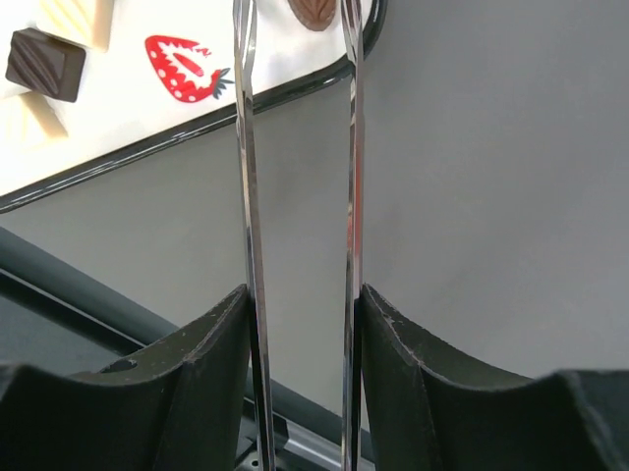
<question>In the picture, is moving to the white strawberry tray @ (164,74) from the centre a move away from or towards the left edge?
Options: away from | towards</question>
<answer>towards</answer>
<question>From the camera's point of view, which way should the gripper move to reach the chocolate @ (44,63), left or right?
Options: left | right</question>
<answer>left</answer>
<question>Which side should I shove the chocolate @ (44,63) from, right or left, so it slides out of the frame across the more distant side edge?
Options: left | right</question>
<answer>left</answer>
